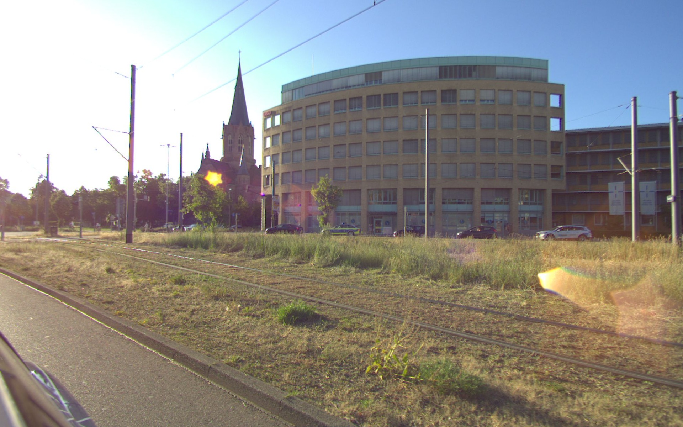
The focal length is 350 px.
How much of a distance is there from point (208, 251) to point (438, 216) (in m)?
40.8

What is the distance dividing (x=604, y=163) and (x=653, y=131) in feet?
26.8

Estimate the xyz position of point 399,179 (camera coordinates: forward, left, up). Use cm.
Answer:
(5262, -941, 480)

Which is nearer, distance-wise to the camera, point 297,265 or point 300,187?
point 297,265

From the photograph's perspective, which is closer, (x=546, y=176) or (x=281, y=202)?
(x=546, y=176)

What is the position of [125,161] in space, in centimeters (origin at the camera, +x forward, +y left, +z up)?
(2275, 1355, 319)

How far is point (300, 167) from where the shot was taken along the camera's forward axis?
59.7 m

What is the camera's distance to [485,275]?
8396mm

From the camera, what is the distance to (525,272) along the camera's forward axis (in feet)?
25.4

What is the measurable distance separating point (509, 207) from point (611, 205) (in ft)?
57.7

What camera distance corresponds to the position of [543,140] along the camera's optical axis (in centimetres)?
5221

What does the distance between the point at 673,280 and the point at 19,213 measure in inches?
4026

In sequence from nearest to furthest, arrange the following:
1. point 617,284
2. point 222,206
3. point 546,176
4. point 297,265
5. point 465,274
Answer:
point 617,284, point 465,274, point 297,265, point 222,206, point 546,176

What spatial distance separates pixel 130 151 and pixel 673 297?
26.2 metres

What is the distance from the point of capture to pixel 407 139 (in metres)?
52.6

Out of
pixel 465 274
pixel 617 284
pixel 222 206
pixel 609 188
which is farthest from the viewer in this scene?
pixel 609 188

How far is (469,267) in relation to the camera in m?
9.91

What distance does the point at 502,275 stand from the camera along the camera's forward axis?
8.06 meters

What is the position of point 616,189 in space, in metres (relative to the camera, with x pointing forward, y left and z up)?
(45.08, -35.61, 2.83)

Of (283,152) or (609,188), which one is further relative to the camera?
(283,152)

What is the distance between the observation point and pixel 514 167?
5147cm

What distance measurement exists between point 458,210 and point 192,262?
4544cm

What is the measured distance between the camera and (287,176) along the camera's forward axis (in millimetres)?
61749
